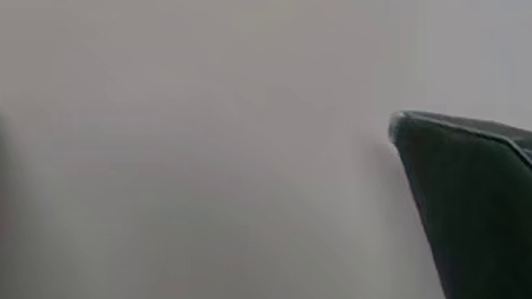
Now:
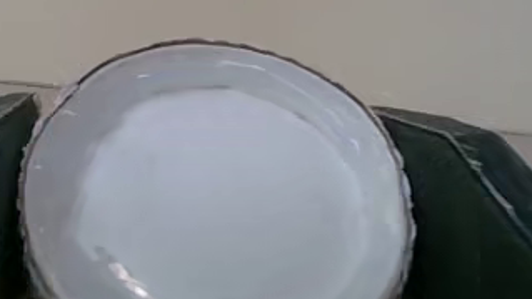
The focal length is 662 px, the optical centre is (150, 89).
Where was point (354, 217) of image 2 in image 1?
out of view
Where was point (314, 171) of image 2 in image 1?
out of view
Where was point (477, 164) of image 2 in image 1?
on the gripper
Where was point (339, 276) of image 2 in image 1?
out of view
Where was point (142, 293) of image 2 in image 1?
out of view
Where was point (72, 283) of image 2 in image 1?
out of view
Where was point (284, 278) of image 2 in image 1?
out of view
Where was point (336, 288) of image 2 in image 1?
out of view
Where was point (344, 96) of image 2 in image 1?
out of view
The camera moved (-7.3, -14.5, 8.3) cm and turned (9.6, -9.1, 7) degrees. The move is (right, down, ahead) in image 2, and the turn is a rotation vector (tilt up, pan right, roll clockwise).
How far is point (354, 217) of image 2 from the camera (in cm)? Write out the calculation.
Match in image 1: out of view, so can't triangulate
Depth ≈ 7.5 cm
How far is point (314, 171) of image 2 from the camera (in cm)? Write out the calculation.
Match in image 1: out of view, so can't triangulate
Depth ≈ 7.9 cm
